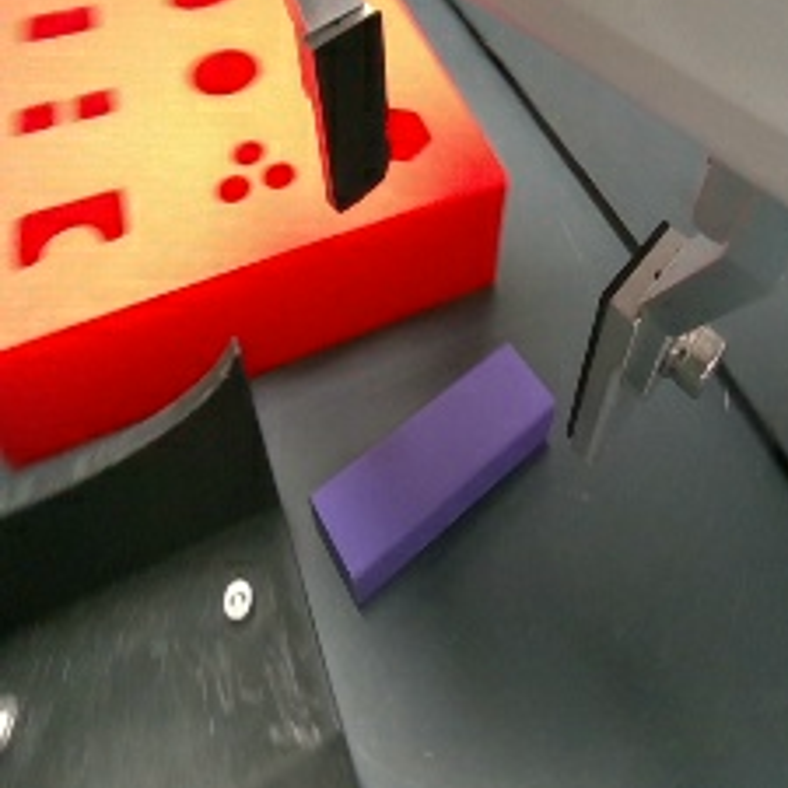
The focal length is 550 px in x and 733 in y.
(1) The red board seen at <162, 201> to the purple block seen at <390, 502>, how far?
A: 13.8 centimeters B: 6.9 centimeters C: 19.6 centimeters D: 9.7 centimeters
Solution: A
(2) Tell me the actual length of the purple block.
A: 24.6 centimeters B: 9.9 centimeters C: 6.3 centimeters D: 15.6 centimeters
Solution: B
